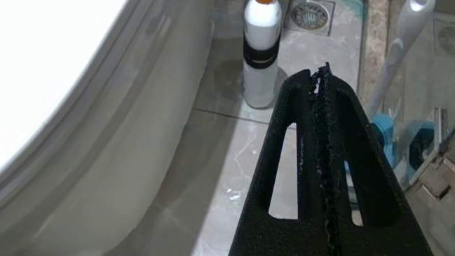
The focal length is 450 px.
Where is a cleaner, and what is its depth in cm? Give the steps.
Position in the image: (263, 6)
Endpoints: (244, 42), (279, 43)
Size in pixels = sqrt((279 - 244)^2 + (43 - 42)^2) = 35 px
Physical size: about 5.5 cm
Depth = focal length * physical size / size in pixels = 450 * 5.5 / 35 = 70.7 cm
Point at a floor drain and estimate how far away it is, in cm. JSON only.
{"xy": [310, 11], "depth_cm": 97.9}
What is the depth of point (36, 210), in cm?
37.6
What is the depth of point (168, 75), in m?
0.717
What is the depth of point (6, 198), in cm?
33.0
